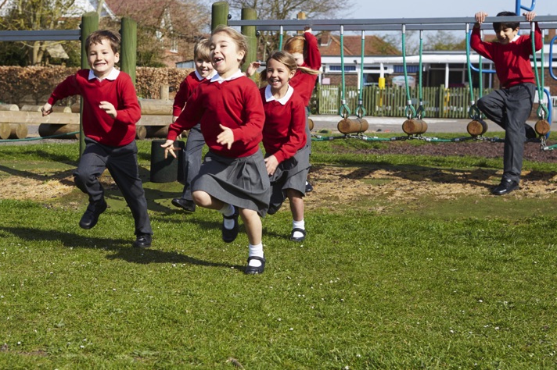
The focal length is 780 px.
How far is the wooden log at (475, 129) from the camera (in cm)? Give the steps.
Endpoints: (466, 128), (487, 128)
Physical span ≈ 24.2 cm
Span in pixels = 487 − 466 = 21 px
Distance from the camera = focal length × physical span ÷ span in pixels = 780 × 24.2 ÷ 21 = 898.9 cm
